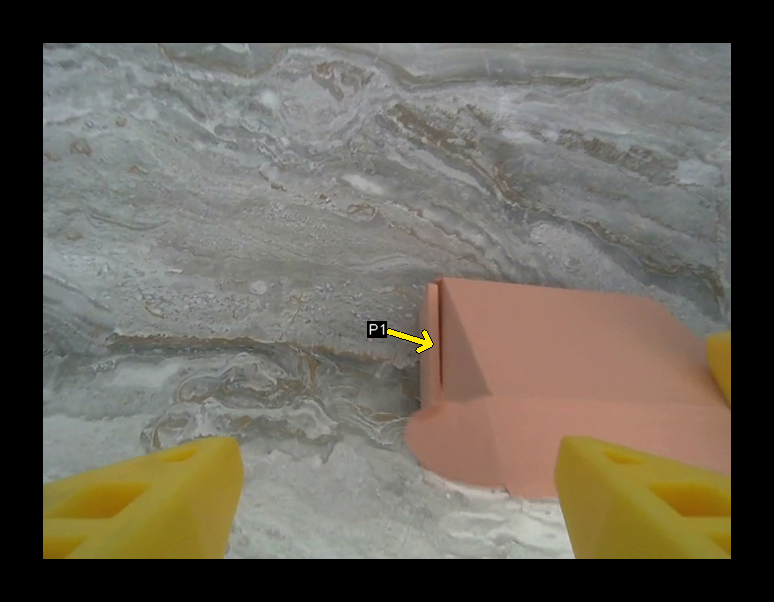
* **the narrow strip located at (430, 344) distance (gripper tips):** 138 millimeters.
